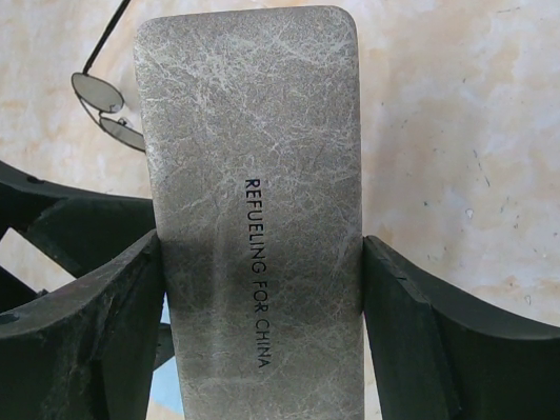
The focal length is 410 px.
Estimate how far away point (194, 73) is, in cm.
11.5
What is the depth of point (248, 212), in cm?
12.3
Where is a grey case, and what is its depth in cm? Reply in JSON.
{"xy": [251, 93], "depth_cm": 11.5}
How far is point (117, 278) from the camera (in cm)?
9.8
